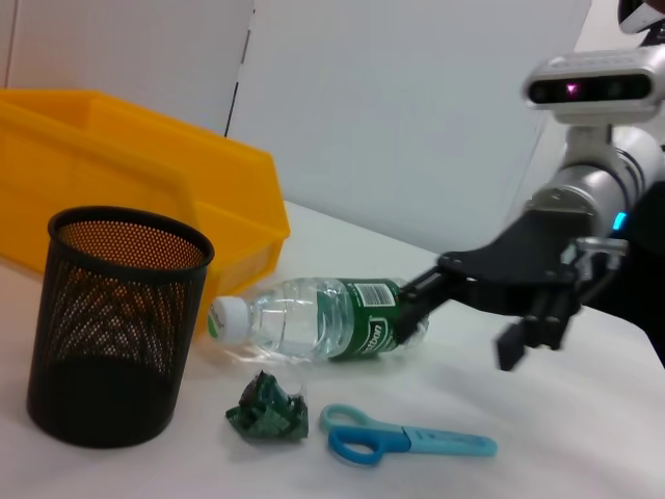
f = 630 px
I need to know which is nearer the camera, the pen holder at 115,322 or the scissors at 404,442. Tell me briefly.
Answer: The pen holder, I think.
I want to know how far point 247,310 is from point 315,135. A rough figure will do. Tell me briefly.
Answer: Straight line: 19 inches.
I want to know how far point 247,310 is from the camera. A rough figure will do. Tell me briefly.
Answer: Approximately 17 inches.
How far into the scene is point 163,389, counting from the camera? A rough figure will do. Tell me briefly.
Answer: 13 inches.
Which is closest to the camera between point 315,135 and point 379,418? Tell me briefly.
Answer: Should be point 379,418.
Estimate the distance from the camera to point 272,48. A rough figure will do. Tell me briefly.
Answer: 33 inches.
